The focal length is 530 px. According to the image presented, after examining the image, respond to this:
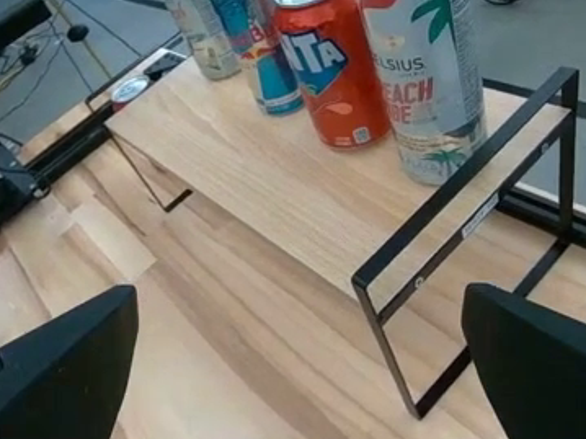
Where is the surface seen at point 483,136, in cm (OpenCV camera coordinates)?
(11.8, -5.2, 33.5)

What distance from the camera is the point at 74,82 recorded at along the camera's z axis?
310.2 cm

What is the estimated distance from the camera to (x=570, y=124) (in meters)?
0.369

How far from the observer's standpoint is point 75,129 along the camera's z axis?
2.819 feet

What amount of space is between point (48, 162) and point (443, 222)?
70.8cm

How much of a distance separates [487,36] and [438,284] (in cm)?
190.2

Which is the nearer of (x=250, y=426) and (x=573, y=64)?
(x=250, y=426)

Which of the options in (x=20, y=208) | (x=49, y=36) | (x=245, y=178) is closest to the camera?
(x=245, y=178)

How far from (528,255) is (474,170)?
0.638ft

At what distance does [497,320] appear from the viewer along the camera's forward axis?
0.320 ft

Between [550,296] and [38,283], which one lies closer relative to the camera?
[550,296]

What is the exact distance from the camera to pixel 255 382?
0.468m

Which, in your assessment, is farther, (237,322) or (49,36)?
(49,36)

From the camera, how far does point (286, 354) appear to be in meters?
0.477

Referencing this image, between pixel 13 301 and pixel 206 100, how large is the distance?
0.371 meters

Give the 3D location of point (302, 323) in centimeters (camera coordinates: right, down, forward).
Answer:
(0.8, 9.7, 49.4)

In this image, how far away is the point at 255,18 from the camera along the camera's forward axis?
40.0cm

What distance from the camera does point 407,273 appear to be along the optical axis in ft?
1.038

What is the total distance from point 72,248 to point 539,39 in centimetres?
189.9

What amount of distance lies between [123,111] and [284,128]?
219 mm

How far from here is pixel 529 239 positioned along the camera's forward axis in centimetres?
47.9

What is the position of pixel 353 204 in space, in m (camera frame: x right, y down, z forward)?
(0.041, -0.010, 0.368)

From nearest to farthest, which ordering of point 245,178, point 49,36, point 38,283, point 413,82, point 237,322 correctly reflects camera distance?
point 413,82 < point 245,178 < point 237,322 < point 38,283 < point 49,36
